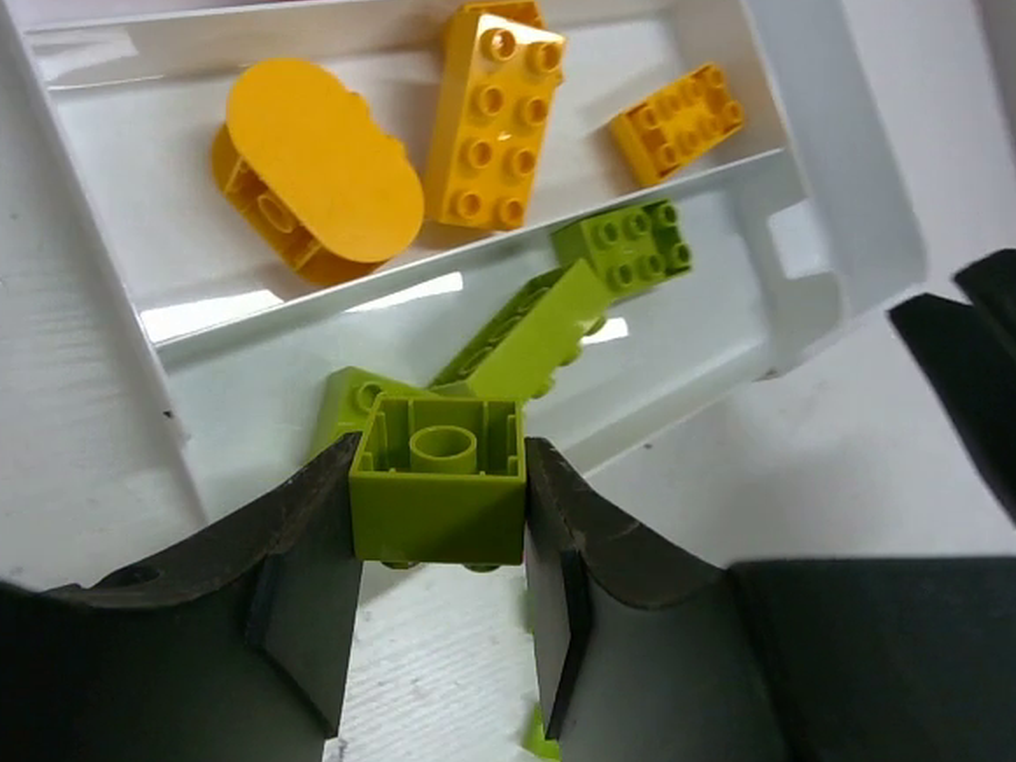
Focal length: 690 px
Operator: Would pushing the green brick located at (437, 475) to the left, as seen from the camera, move it toward the yellow brick located at (666, 130)?
Robot: No.
Operator: If the photo is rotated 90 degrees clockwise, which ends up farther right: the green brick located at (437, 475) or the yellow brick located at (666, 130)?
Robot: The yellow brick.
Operator: Drawing a vertical divider line midway between the green brick located at (437, 475) and the yellow brick located at (666, 130), which side of it is the green brick located at (437, 475) on, right or left?
Robot: Left.
Operator: Does reaching the green brick located at (437, 475) with the camera take a longer move than reaching the yellow brick located at (666, 130)?
Robot: No.
Operator: Pulled directly away from the camera, would the green brick located at (437, 475) lead the way ahead of the yellow brick located at (666, 130)?
Robot: No.
